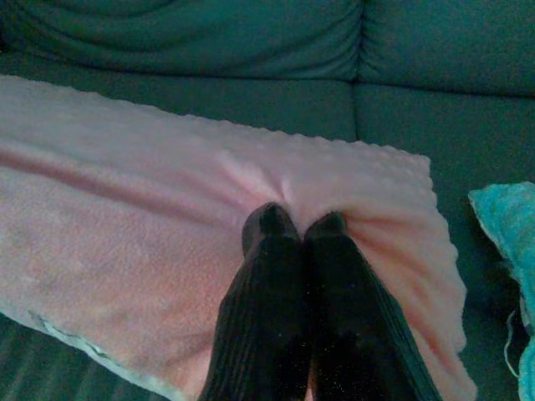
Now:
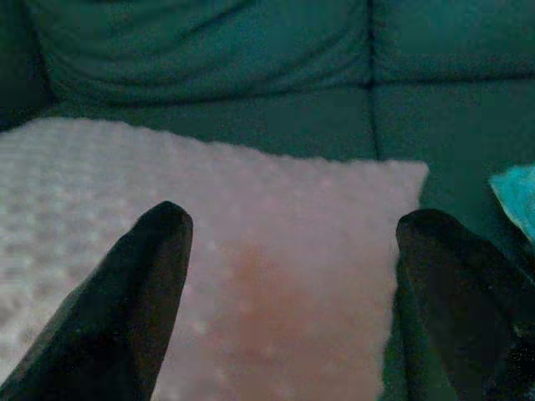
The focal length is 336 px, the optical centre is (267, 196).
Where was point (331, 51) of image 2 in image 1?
[322, 41]
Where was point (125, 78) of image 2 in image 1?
[95, 38]
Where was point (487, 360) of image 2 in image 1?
on the gripper
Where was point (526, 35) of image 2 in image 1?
[507, 55]
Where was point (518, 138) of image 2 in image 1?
[494, 153]
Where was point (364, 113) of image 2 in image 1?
[349, 110]
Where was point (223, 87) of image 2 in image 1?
[205, 63]
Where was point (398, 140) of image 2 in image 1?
[381, 142]
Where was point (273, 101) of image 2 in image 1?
[258, 85]
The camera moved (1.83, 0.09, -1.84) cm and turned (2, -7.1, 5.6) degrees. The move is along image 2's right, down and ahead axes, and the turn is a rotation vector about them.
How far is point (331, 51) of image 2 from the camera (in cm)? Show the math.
In image 1: (322, 41)
Lens distortion: small
Without the rotation = (322, 41) rotated by (-2, 7.1, -5.6) degrees = (349, 45)
Disparity in x = 349 - 331 = 18 px
Pixels from centre = 349 - 267 = 82 px
Depth = (focal length * move right - pixels from centre * move ahead) / disparity = (336 * 1.83 - 82 * (-1.84)) / 18 = (614.88 - (-150.88)) / 18 = 765.76 / 18 = 42.5 cm
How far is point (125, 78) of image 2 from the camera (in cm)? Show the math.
In image 1: (95, 38)
Lens distortion: small
Without the rotation = (95, 38) rotated by (-2, 7.1, -5.6) degrees = (134, 74)
Disparity in x = 134 - 125 = 9 px, too small to triangulate
Estimated depth ~ 45.2 cm
